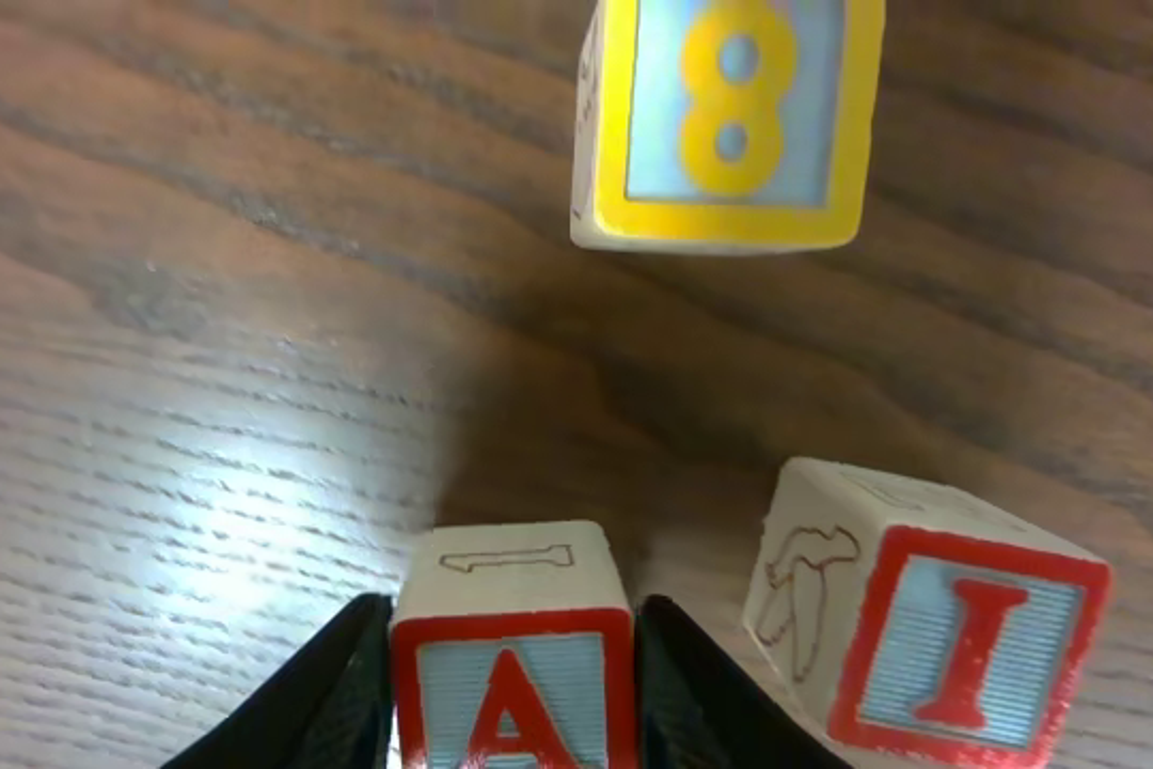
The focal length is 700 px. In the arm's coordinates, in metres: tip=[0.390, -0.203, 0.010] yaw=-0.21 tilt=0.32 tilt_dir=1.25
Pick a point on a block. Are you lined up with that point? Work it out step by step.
Block: at (513, 661)
Spot straight below the gripper: (500, 630)
Gap right in the image ≈ 0.000 m
Gap up in the image ≈ 0.003 m
Image right, in the arm's axes = (cos(yaw), sin(yaw)) = (cos(-0.21), sin(-0.21)) = (0.978, -0.208)
Image up, in the arm's axes = (-sin(yaw), cos(yaw)) = (0.208, 0.978)
Move = gap right × image right + gap up × image up = 0.000 × (0.978, -0.208) + 0.003 × (0.208, 0.978) = (0.001, 0.003) m
Target = tip + move = (0.390, -0.203) + (0.001, 0.003) = (0.391, -0.200) m
Distance to move = √(0.001² + 0.003²) = 0.003 m
Lined up (within 0.02 m)? 0.003 < 0.02, so yes
